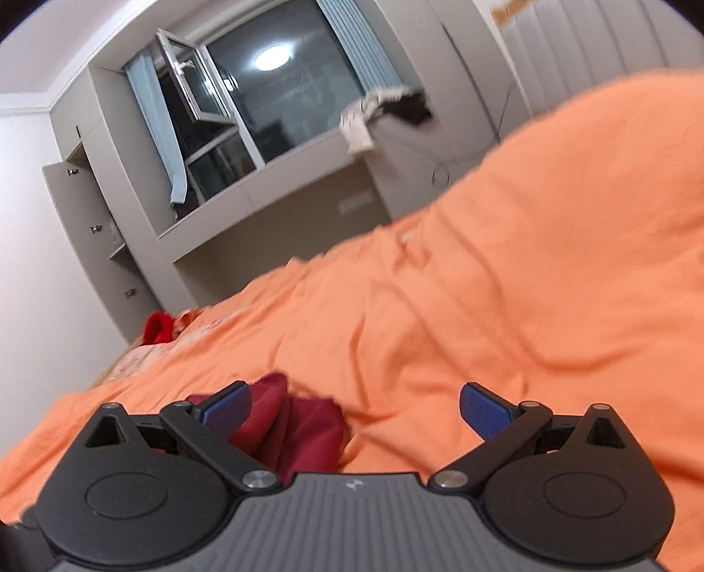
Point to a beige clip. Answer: I can't see the beige clip here.
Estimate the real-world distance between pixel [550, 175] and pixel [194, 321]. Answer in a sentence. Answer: Going straight from pixel [550, 175] to pixel [194, 321] covers 55.0 in.
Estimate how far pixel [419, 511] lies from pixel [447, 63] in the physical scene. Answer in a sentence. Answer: The segment joining pixel [447, 63] and pixel [419, 511] has a length of 75.9 in.
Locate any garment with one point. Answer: [299, 431]
